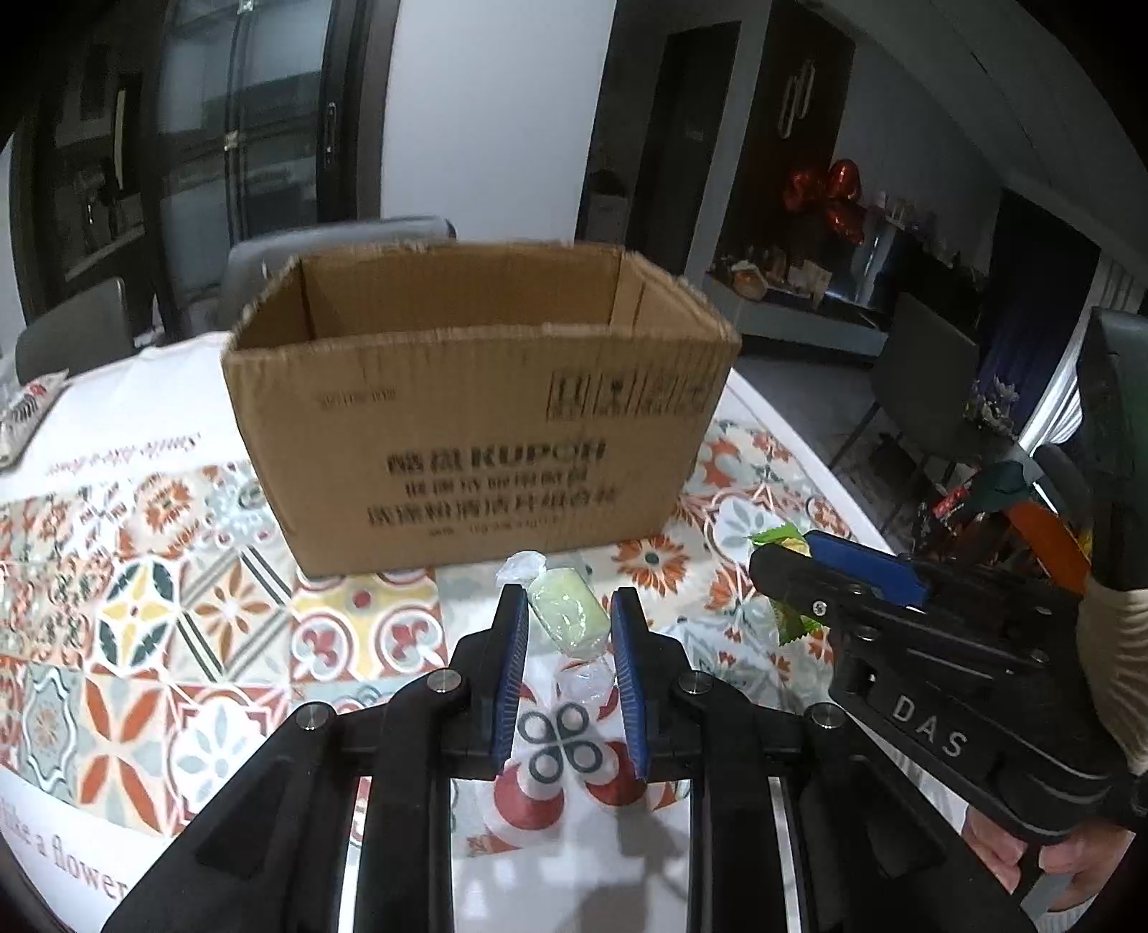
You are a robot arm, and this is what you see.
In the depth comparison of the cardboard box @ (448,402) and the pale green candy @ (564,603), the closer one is the pale green candy.
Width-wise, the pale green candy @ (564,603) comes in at 1.7 centimetres.
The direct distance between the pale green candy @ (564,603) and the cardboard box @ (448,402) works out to 9.5 centimetres.
